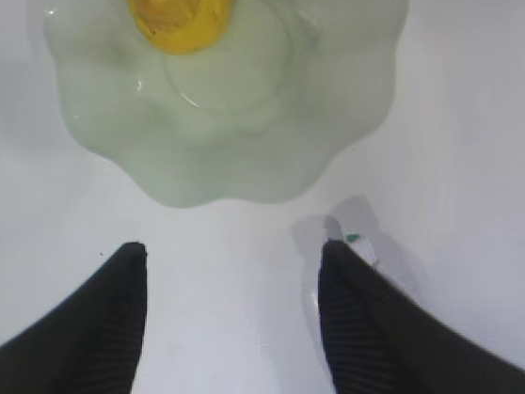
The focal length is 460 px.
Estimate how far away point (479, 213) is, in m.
0.324
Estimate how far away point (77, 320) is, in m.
0.082
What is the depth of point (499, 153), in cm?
32.3
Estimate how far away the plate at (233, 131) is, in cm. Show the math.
Actual size ≈ 22.4 cm
Edge pixels: (56, 75), (394, 75)
Apparent size = 394 − 56 = 338 px
Distance from the camera = focal length × actual size / apparent size = 460 × 22.4 / 338 = 30.5 cm
